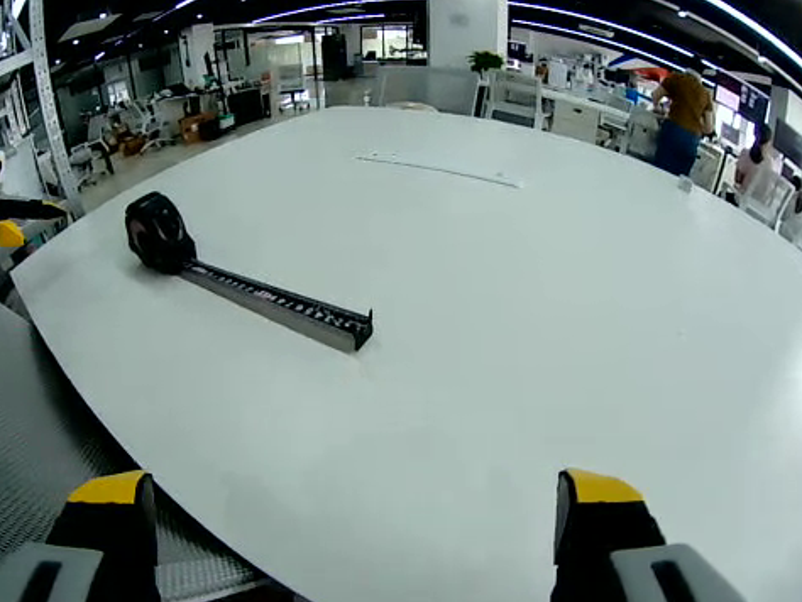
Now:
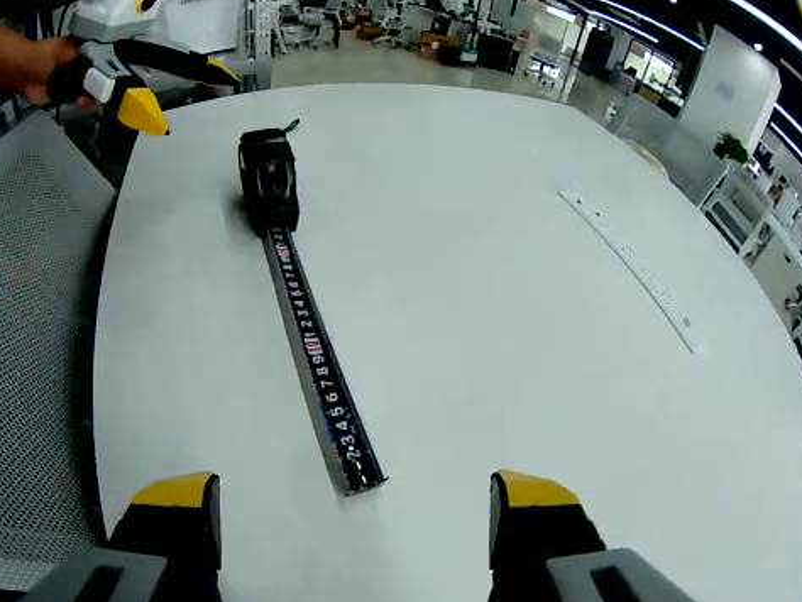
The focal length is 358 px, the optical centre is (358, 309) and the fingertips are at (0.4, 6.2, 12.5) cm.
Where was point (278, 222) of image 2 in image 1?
[183, 255]
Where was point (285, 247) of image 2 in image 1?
[200, 268]
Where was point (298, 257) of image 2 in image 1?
[214, 268]
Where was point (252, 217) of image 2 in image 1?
[159, 266]
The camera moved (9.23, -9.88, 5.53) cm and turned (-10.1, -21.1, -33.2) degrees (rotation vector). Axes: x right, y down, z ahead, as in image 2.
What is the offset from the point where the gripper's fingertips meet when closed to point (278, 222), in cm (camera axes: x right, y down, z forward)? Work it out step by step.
Same point in image 1: (183, 255)
Lens distortion: too large to triangulate
Depth ~ 30.9 cm
Right of the camera ~ -7.2 cm
Down from the camera ~ -7.8 cm
Offset = (right, down, depth) - fingertips = (-7.2, -7.8, 30.9) - (0.4, 6.2, 12.5) = (-7.6, -14.0, 18.4) cm
Would closing now pinch that exact spot? no
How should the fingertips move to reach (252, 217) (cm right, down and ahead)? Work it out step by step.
Same point in image 1: (159, 266)
Lens distortion: too large to triangulate
Depth ~ 31.4 cm
Right of the camera ~ -9.8 cm
Down from the camera ~ -8.6 cm
Offset = (right, down, depth) - fingertips = (-9.8, -8.6, 31.4) - (0.4, 6.2, 12.5) = (-10.2, -14.8, 18.9) cm
Would closing now pinch that exact spot? no
